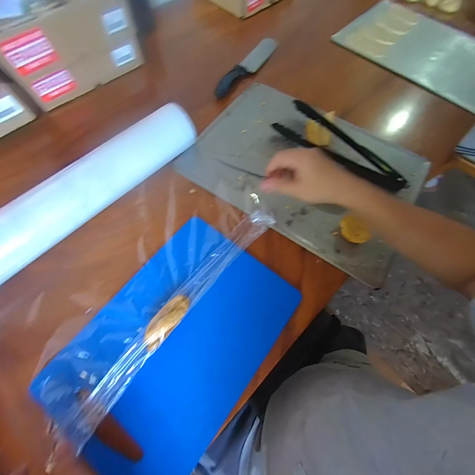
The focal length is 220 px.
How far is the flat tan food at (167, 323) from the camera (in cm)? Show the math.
Opposite edges: (187, 296), (145, 344)
Real span ≈ 9.3 cm
Apparent span = √((187 - 145)² + (344 - 296)²) = 64 px
Distance from the camera = focal length · real span / apparent span = 220 · 9.3 / 64 = 32.0 cm
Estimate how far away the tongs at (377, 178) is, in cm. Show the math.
Opposite edges: (292, 102), (406, 186)
Real span ≈ 29.8 cm
Apparent span = √((406 - 292)² + (186 - 102)²) = 142 px
Distance from the camera = focal length · real span / apparent span = 220 · 29.8 / 142 = 46.2 cm
